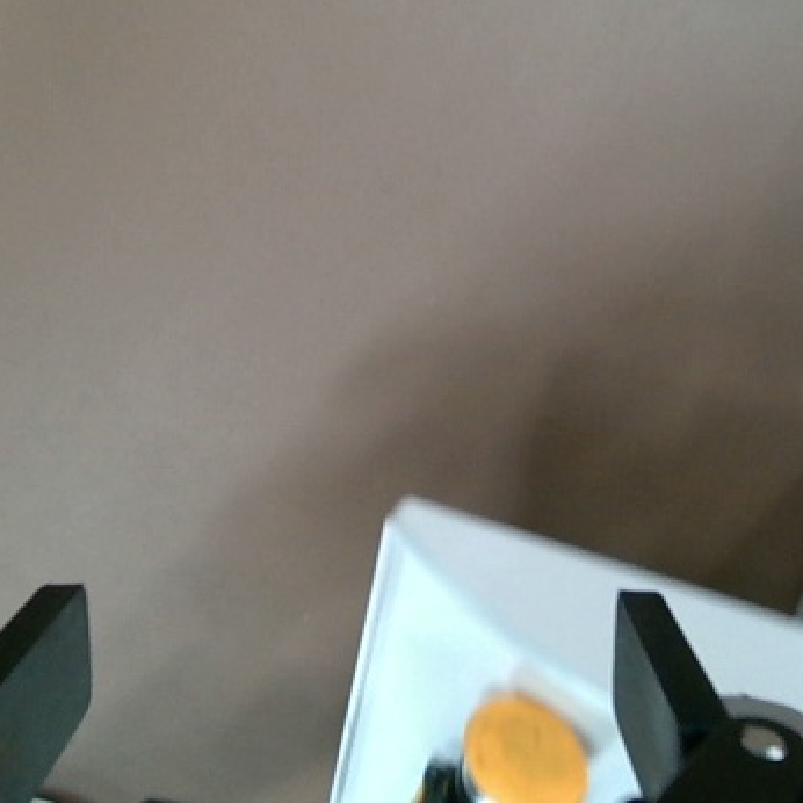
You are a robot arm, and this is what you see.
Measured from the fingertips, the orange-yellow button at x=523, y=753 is 0.122 meters away.
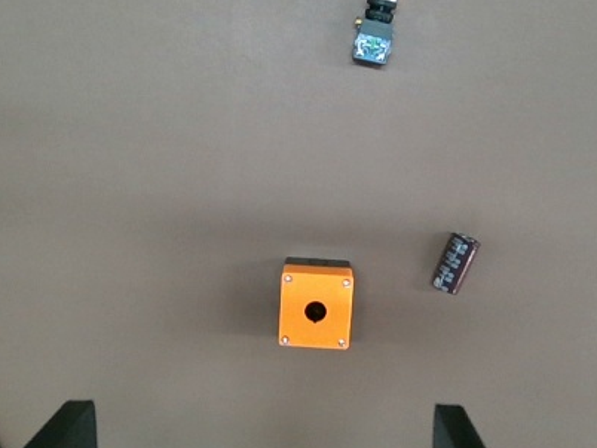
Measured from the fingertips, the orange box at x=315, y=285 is 0.410 meters away.
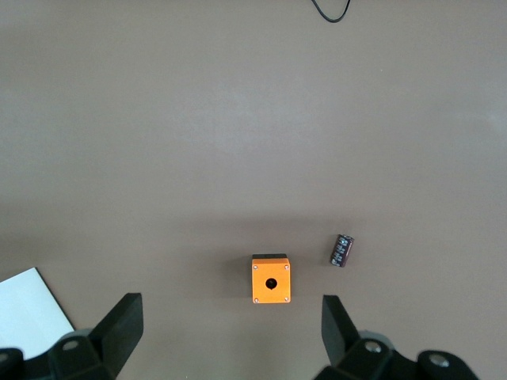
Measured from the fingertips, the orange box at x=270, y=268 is 0.422 meters away.
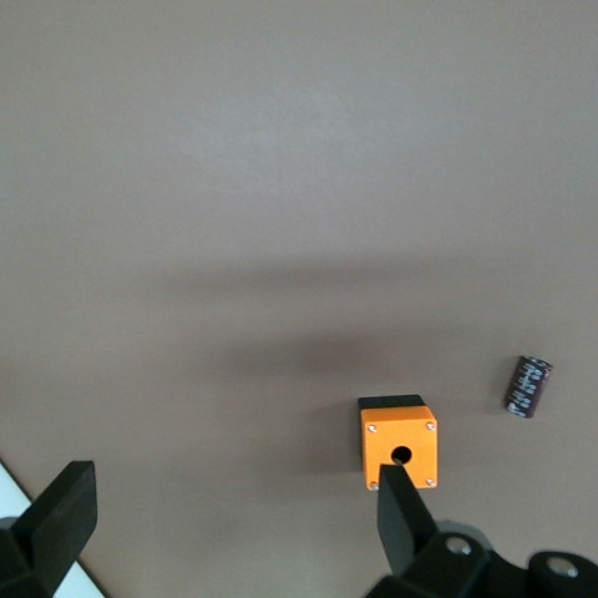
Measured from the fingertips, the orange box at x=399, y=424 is 0.354 meters away.
